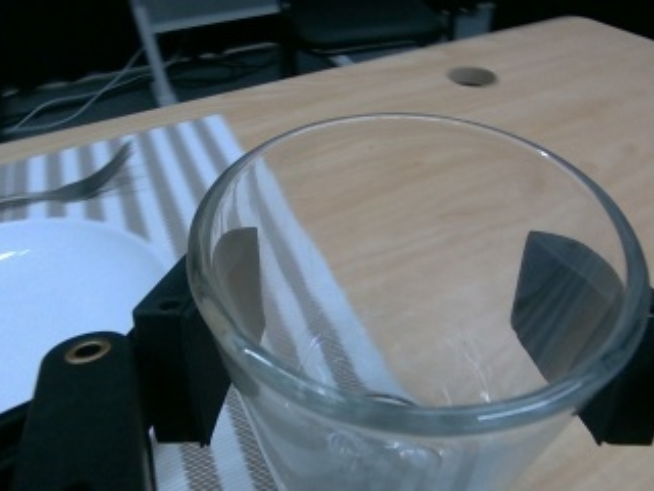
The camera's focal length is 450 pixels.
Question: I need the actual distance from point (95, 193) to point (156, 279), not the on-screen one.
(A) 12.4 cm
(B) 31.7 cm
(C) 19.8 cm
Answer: (A) 12.4 cm

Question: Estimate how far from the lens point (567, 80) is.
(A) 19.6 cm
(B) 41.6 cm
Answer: (B) 41.6 cm

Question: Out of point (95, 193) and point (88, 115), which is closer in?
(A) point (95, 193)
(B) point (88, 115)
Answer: (A) point (95, 193)

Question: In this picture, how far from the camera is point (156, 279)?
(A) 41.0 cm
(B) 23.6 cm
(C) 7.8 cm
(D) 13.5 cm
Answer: (B) 23.6 cm

